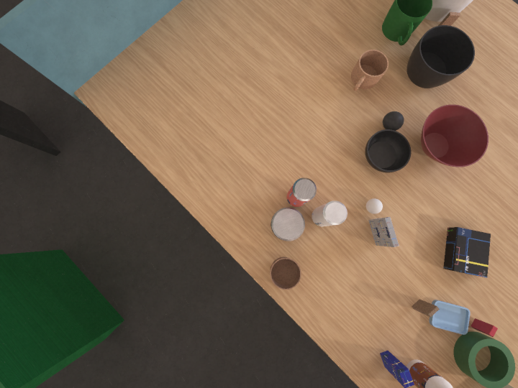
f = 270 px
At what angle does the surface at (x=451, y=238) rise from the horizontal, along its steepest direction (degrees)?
90 degrees

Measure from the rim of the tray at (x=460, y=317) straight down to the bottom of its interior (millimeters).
8mm

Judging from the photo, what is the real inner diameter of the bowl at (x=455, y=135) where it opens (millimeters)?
156mm

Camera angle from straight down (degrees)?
8 degrees

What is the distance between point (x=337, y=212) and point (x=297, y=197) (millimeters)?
90mm

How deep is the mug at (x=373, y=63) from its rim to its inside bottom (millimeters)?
60mm

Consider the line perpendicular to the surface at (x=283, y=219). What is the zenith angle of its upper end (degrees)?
0 degrees

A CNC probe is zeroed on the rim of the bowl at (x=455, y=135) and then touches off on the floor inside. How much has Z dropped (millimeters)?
77mm

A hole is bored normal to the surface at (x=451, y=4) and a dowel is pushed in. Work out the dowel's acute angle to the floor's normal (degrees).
83 degrees

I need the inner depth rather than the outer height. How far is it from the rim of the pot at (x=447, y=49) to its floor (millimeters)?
83mm

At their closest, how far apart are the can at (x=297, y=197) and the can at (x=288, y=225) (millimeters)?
8mm

